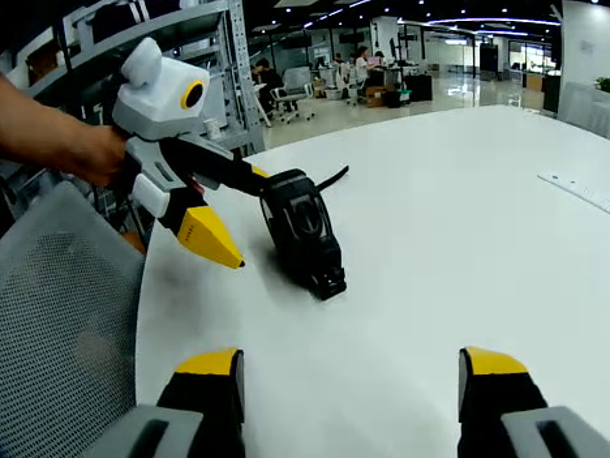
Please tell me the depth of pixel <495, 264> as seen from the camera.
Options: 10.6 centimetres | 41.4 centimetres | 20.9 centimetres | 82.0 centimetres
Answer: 20.9 centimetres
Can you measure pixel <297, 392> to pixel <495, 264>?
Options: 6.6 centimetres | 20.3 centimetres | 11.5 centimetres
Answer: 20.3 centimetres
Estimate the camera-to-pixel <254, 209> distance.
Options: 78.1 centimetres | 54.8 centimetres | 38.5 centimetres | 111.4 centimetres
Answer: 38.5 centimetres
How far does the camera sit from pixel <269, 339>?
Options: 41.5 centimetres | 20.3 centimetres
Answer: 20.3 centimetres
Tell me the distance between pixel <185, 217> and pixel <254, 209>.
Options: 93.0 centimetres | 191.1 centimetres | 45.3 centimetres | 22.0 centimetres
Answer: 22.0 centimetres
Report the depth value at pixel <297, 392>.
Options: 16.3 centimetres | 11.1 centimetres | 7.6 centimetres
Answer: 16.3 centimetres
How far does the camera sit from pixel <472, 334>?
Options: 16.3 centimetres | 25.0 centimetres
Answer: 16.3 centimetres
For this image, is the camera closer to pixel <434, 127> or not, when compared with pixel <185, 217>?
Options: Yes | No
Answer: No
